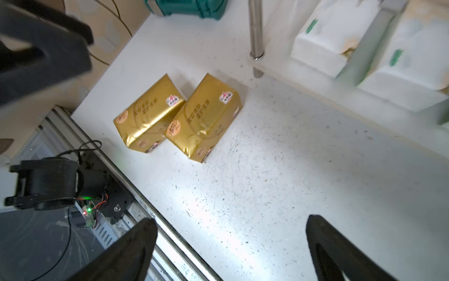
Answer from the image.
From the camera's view, which side of the gripper, right or left, is opposite the side the shelf leg at column 256, row 12 is on?
Left.
After mirroring the image left-to-right, is the white tissue box at column 407, row 76 on the right or left side?
Left.
